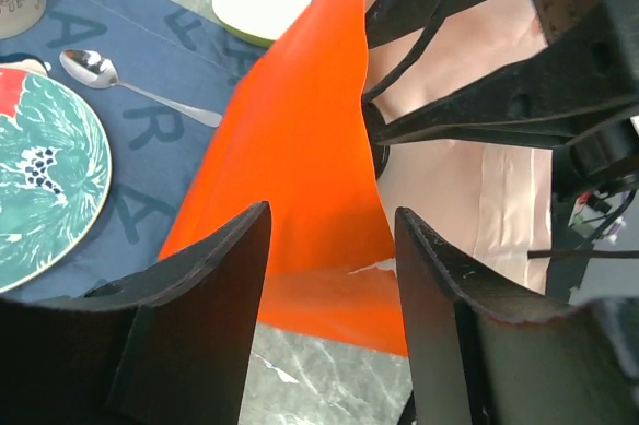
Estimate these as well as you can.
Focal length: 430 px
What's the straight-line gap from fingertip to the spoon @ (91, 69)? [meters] I estimate 0.400 meters.
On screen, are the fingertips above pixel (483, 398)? Yes.
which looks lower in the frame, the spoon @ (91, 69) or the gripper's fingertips The gripper's fingertips are lower in the frame.
